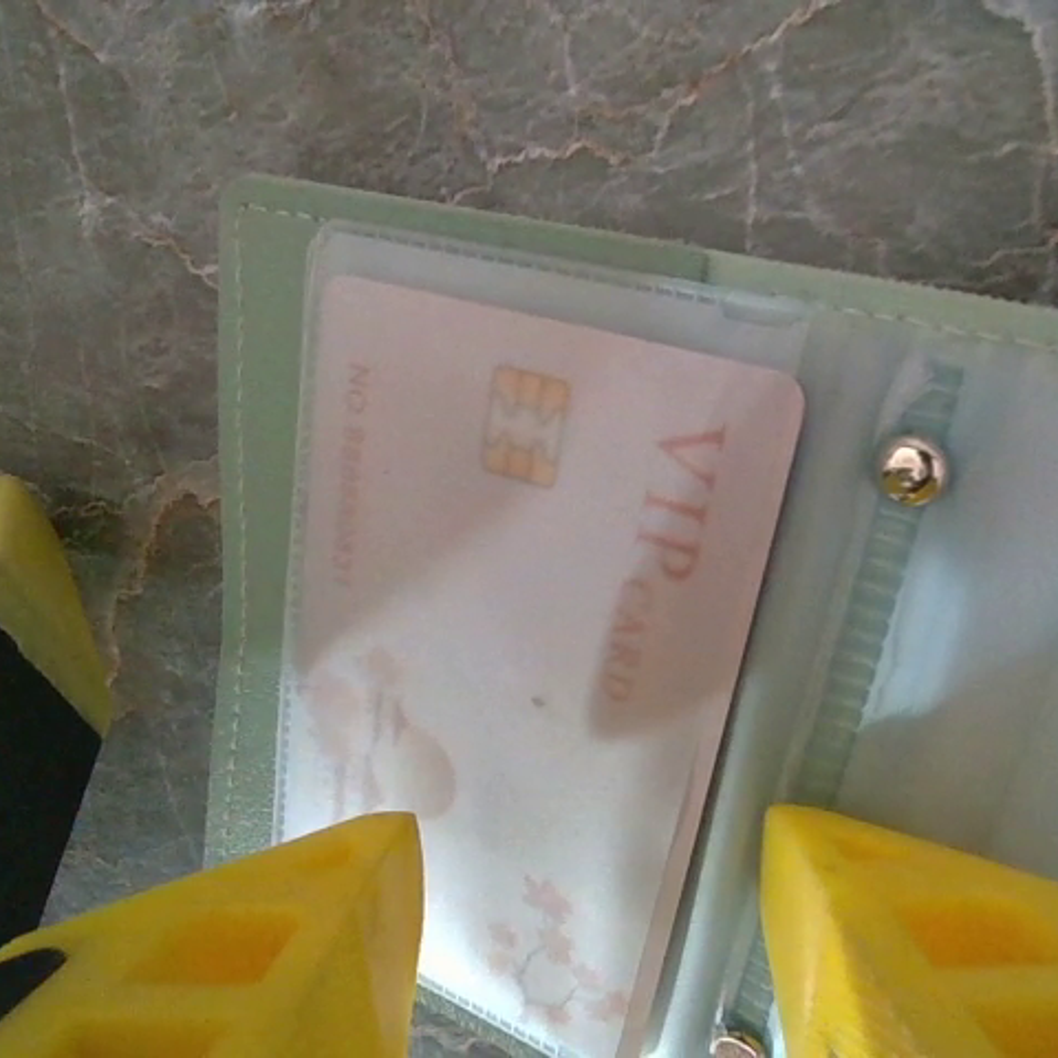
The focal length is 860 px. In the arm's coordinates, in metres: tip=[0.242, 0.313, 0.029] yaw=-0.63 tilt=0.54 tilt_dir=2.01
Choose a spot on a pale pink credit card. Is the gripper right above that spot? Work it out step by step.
Pale pink credit card: at (554, 618)
Where the gripper would land: (621, 809)
Gap right in the image: about -0.008 m
Gap up in the image: about 0.023 m
Image right, in the arm's axes = (cos(yaw), sin(yaw)) = (cos(-0.63), sin(-0.63)) = (0.808, -0.589)
Image up, in the arm's axes = (-sin(yaw), cos(yaw)) = (0.589, 0.808)
Move = gap right * image right + gap up * image up = -0.008 * (0.808, -0.589) + 0.023 * (0.589, 0.808) = (0.007, 0.023) m
New position = tip + move = (0.242, 0.313) + (0.007, 0.023) = (0.249, 0.336) m
Distance to move = sqrt(0.007^2 + 0.023^2) = 0.024 m
Lined up (within 0.02 m)? 0.024 >= 0.02, so no
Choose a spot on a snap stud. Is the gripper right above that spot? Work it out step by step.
Snap stud: at (911, 468)
Where the gripper would land: (621, 809)
Gap right in the image: about 0.029 m
Gap up in the image: about 0.042 m
Image right, in the arm's axes = (cos(yaw), sin(yaw)) = (cos(-0.63), sin(-0.63)) = (0.808, -0.589)
Image up, in the arm's axes = (-sin(yaw), cos(yaw)) = (0.589, 0.808)
Move = gap right * image right + gap up * image up = 0.029 * (0.808, -0.589) + 0.042 * (0.589, 0.808) = (0.048, 0.017) m
New position = tip + move = (0.242, 0.313) + (0.048, 0.017) = (0.290, 0.330) m
Distance to move = sqrt(0.048^2 + 0.017^2) = 0.051 m
Lined up (within 0.02 m)? 0.051 >= 0.02, so no
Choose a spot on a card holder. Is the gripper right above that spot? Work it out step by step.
Card holder: at (263, 441)
Where the gripper would land: (621, 809)
Gap right in the image: about -0.054 m
Gap up in the image: about 0.041 m
Image right, in the arm's axes = (cos(yaw), sin(yaw)) = (cos(-0.63), sin(-0.63)) = (0.808, -0.589)
Image up, in the arm's axes = (-sin(yaw), cos(yaw)) = (0.589, 0.808)
Move = gap right * image right + gap up * image up = -0.054 * (0.808, -0.589) + 0.041 * (0.589, 0.808) = (-0.019, 0.065) m
New position = tip + move = (0.242, 0.313) + (-0.019, 0.065) = (0.223, 0.378) m
Distance to move = sqrt((-0.019)^2 + 0.065^2) = 0.068 m
Lined up (within 0.02 m)? 0.068 >= 0.02, so no
